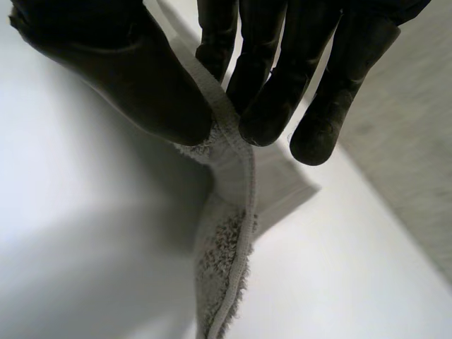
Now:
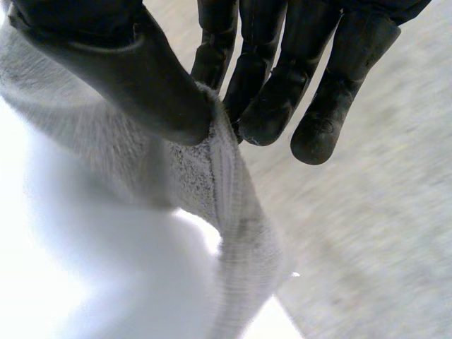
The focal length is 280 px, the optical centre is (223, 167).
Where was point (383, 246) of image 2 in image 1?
out of view
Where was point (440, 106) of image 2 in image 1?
out of view
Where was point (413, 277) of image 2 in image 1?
out of view
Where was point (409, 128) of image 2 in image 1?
out of view
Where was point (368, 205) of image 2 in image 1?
out of view
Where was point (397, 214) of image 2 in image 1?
out of view
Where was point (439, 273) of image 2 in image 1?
out of view
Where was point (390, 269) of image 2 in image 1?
out of view
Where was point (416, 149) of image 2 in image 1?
out of view
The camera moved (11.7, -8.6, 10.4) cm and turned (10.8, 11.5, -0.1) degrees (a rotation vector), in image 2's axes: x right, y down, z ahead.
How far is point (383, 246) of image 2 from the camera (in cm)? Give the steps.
Same point in image 1: out of view, so can't triangulate
Estimated depth ≈ 48.6 cm
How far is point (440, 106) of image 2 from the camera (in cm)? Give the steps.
Same point in image 1: out of view, so can't triangulate
Estimated depth ≈ 45.0 cm
